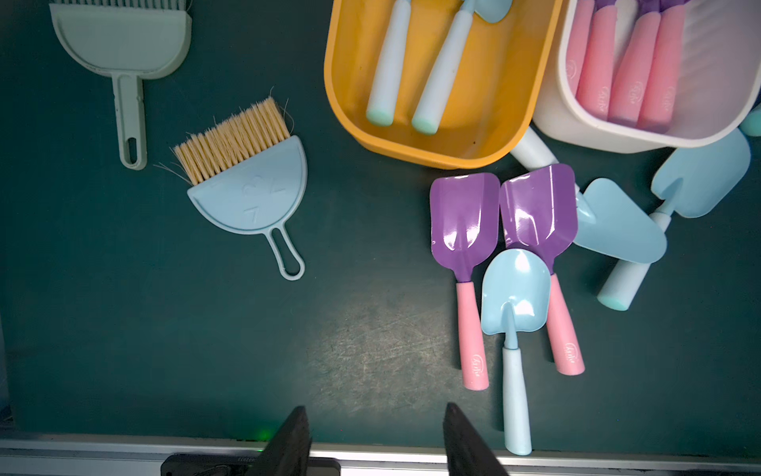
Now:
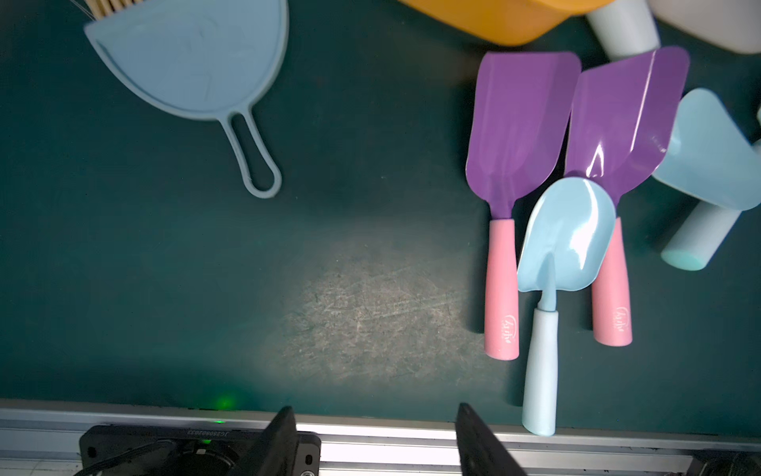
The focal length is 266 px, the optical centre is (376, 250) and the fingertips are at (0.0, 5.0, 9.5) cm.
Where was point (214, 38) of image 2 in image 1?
[262, 186]
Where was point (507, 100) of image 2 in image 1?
[453, 204]
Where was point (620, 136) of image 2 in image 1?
[544, 218]
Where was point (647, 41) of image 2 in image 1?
[547, 159]
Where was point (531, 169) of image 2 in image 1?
[479, 246]
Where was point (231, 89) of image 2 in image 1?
[272, 214]
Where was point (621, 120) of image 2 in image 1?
[541, 208]
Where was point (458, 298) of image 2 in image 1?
[440, 342]
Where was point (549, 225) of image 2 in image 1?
[500, 283]
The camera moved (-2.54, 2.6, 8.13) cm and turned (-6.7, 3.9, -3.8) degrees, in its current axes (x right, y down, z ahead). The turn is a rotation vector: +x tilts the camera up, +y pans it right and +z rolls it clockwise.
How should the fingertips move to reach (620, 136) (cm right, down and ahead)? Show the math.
Same point in image 1: (544, 218)
Lens distortion: small
With the camera's turn undone = (544, 218) rotated by (6.7, -3.9, 3.8) degrees = (525, 198)
Shift in x = 525 - 620 = -95 px
Pixels from centre = 525 - 376 = 149 px
Depth = (focal length × move right - pixels from centre × move ahead) / shift = (266 × (-2.54) - 149 × 8.13) / (-95) = (-675.64 - 1211.37) / (-95) = -1887.01 / (-95) = 19.9 cm
Right of the camera ≈ 18.3 cm
Down from the camera ≈ -8.1 cm
Offset = (right, down, depth) - fingertips = (18.3, -8.1, 19.9) - (0.0, 5.0, 9.5) = (18.3, -13.1, 10.4) cm
Between the fingers? no
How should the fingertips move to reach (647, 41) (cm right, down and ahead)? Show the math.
Same point in image 1: (547, 159)
Lens distortion: small
With the camera's turn undone = (547, 159) rotated by (6.7, -3.9, 3.8) degrees = (536, 139)
Shift in x = 536 - 647 = -111 px
Pixels from centre = 536 - 376 = 160 px
Depth = (focal length × move right - pixels from centre × move ahead) / shift = (266 × (-2.54) - 160 × 8.13) / (-111) = (-675.64 - 1300.8) / (-111) = -1976.44 / (-111) = 17.8 cm
Right of the camera ≈ 18.1 cm
Down from the camera ≈ -13.1 cm
Offset = (right, down, depth) - fingertips = (18.1, -13.1, 17.8) - (0.0, 5.0, 9.5) = (18.1, -18.1, 8.3) cm
Between the fingers? no
